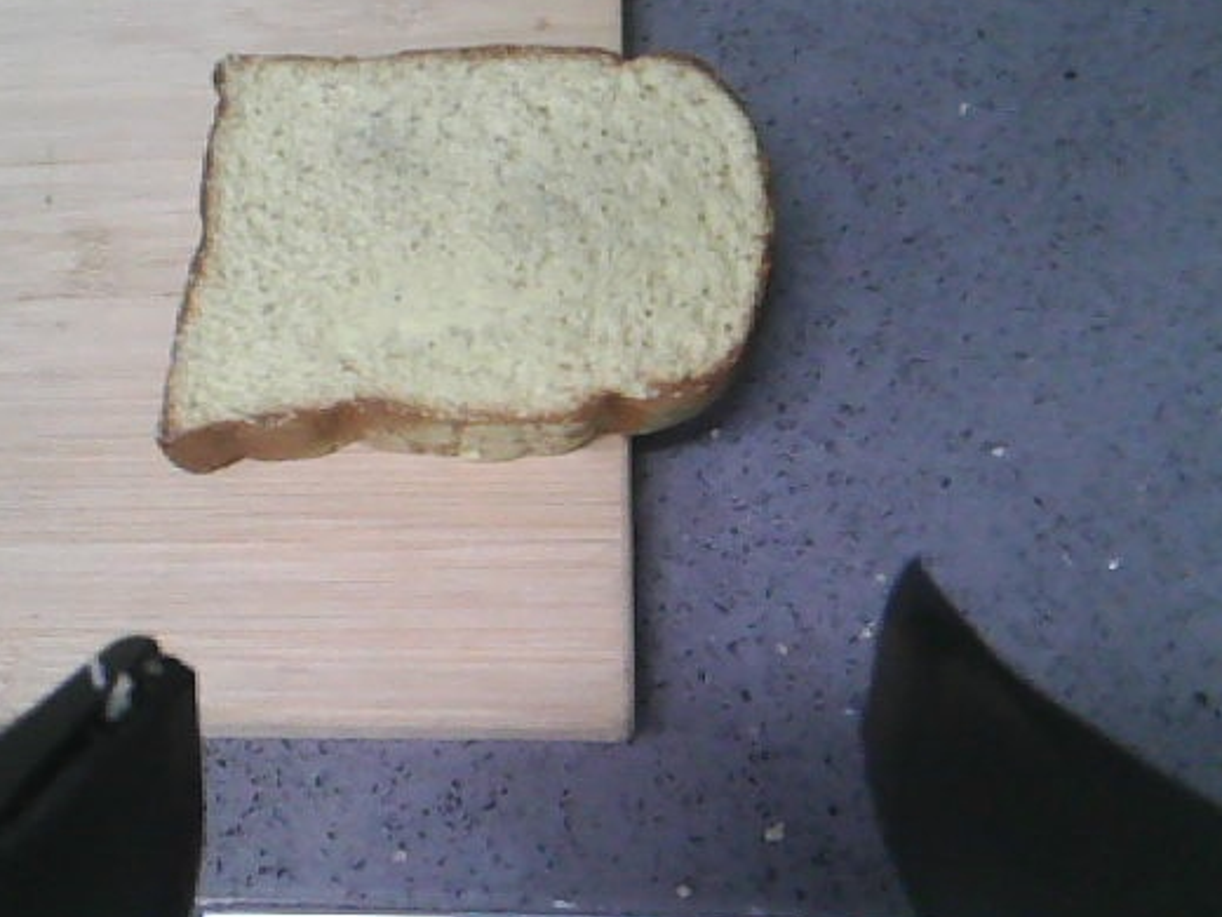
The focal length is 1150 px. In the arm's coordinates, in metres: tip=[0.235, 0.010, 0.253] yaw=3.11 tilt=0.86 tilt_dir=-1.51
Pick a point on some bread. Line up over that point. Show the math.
Bread: pixel (489, 255)
Spot straight below the gripper: (606, 873)
Offset right in the picture ~ -0.019 m
Offset up in the picture ~ 0.133 m
Picture right, in the arm's axes = (cos(yaw), sin(yaw)) = (cos(3.11), sin(3.11)) = (-1.000, 0.032)
Picture up, in the arm's axes = (-sin(yaw), cos(yaw)) = (-0.032, -1.000)
Move = offset right * picture right + offset up * picture up = -0.019 * (-1.000, 0.032) + 0.133 * (-0.032, -1.000) = (0.015, -0.134) m
Goal = tip + move = (0.235, 0.010) + (0.015, -0.134) = (0.250, -0.124) m
Distance to move = sqrt(0.015**2 + (-0.134)**2) = 0.135 m
Already lined up (within 0.02 m)? 0.135 >= 0.02, so no
